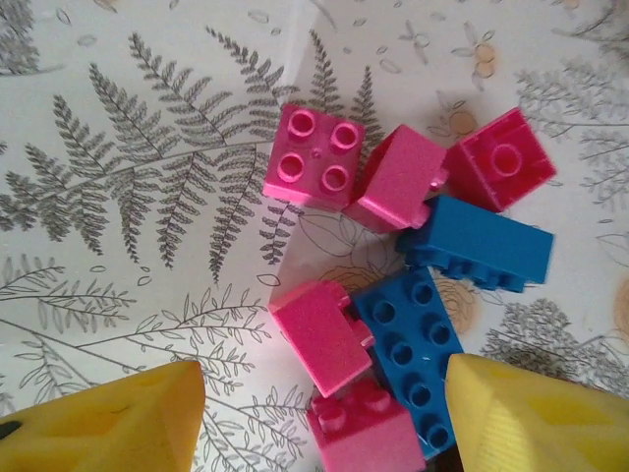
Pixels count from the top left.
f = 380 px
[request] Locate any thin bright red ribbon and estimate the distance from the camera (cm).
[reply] I don't see any thin bright red ribbon in this image.
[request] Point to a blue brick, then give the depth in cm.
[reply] (413, 359), 13 cm
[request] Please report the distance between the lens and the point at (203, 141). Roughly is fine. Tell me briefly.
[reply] 15 cm from the camera.
